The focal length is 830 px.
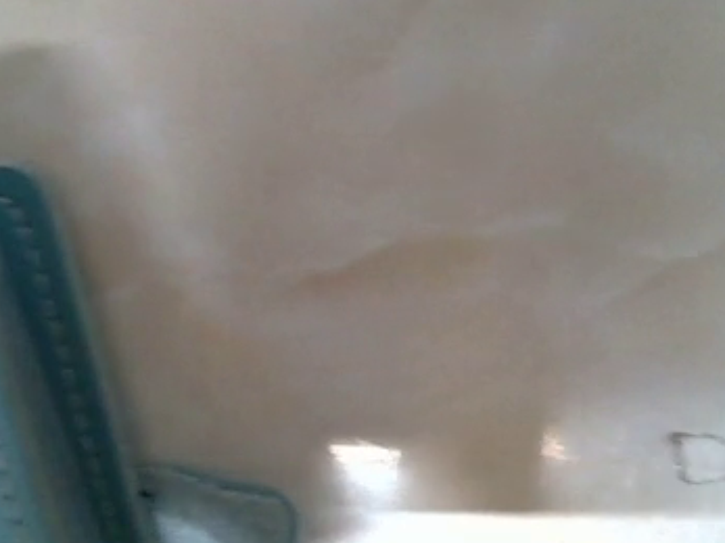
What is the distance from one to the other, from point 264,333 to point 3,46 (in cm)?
4.4

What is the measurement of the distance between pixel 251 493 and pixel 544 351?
1.64 inches

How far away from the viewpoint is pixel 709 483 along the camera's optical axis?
0.107 metres

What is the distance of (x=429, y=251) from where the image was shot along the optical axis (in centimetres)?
9.8

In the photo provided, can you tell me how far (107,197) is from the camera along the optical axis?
0.314ft

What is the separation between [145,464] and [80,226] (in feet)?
0.107

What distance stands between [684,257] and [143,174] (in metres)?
0.064

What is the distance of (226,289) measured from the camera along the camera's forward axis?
99 millimetres

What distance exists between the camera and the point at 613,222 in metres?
0.097

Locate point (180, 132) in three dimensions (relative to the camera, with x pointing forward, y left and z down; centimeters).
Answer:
(9.4, 2.1, -1.6)

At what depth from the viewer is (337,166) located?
0.095m

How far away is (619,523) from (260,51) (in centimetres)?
7.5

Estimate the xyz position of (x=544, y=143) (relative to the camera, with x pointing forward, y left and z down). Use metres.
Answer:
(0.095, -0.020, -0.014)

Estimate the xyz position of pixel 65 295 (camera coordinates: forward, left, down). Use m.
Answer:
(0.097, 0.036, 0.003)

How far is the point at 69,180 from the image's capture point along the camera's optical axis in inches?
3.74

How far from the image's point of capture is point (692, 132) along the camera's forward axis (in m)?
0.094

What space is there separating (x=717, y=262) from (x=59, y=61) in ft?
0.258

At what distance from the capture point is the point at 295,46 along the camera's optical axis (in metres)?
0.091
